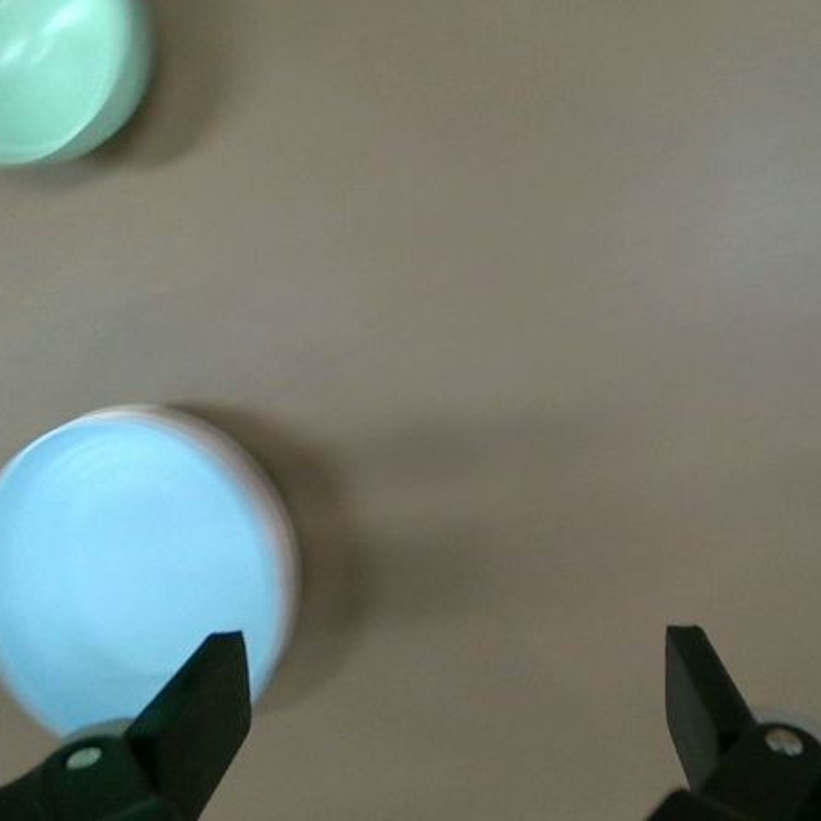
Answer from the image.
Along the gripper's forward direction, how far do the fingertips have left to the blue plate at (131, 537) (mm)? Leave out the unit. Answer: 254
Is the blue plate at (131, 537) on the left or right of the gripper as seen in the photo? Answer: left
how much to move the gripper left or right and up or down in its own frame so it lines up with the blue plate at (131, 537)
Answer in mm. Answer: left by 210 and down by 62
